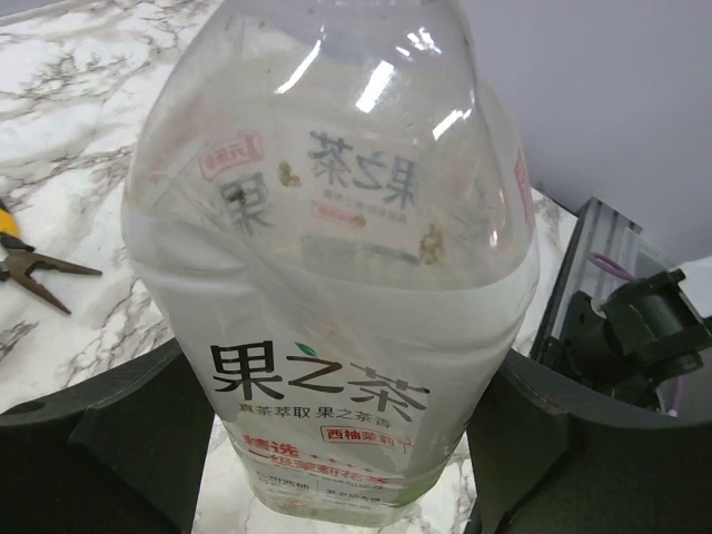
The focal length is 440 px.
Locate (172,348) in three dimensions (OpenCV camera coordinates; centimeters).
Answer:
(-4.7, 1.9, 11.0)

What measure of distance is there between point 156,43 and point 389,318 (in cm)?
64.2

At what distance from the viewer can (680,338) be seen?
0.359 metres

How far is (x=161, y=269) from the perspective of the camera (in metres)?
0.077

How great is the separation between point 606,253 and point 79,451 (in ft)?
2.242

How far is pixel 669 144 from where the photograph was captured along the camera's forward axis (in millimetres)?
578

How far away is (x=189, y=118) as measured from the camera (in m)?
0.081

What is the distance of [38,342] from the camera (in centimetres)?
33.4

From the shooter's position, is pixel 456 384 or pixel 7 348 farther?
pixel 7 348

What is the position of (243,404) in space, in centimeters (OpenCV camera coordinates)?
(-2.9, 3.2, 10.7)

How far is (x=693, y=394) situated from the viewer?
523 millimetres

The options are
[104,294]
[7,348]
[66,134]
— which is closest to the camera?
[7,348]

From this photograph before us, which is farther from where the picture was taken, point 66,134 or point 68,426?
point 66,134

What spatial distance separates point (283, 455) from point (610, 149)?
663mm

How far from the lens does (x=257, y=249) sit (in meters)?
0.073

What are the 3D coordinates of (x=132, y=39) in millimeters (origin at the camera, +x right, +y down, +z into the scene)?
(-294, -302, 559)

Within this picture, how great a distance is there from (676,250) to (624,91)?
0.878 ft

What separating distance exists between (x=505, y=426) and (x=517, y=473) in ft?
0.033

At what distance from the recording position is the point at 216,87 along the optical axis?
0.273 ft

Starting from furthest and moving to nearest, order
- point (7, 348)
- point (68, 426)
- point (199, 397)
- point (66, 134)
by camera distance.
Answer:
point (66, 134)
point (7, 348)
point (199, 397)
point (68, 426)

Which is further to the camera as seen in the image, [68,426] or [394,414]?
[394,414]

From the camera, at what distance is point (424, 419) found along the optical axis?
0.329ft

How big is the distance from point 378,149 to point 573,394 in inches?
2.37
